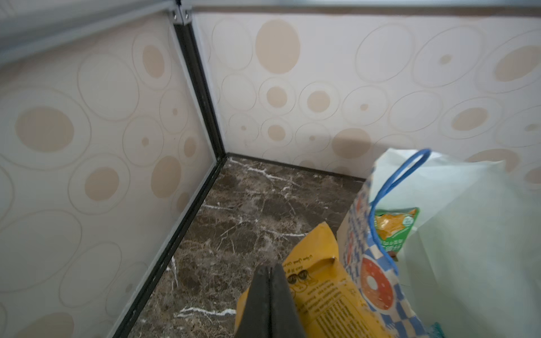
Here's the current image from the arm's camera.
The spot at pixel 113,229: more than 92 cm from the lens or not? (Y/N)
N
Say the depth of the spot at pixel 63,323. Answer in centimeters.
I'd estimate 31.4 cm.
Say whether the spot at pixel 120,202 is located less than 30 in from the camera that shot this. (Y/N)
Y
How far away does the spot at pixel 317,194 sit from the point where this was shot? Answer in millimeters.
The depth is 557 mm.
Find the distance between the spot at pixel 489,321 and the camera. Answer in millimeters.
About 238 mm.
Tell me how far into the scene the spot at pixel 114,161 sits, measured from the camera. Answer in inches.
About 13.8 in.
